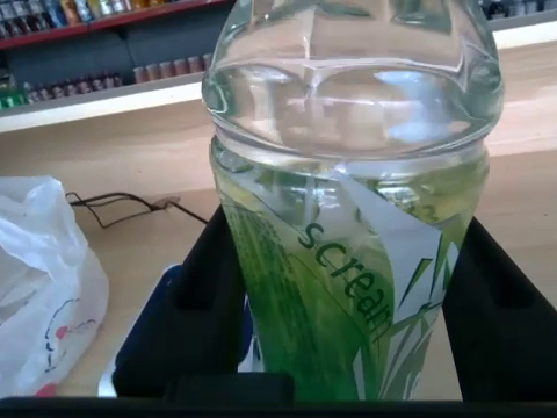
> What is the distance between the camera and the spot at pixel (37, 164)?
Roughly 665 mm
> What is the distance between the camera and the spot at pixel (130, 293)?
Roughly 392 mm
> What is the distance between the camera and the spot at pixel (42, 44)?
Roughly 2316 mm
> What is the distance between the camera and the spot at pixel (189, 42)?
Roughly 2232 mm
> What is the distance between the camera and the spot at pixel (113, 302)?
Roughly 385 mm
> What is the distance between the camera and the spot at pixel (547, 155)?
Roughly 454 mm
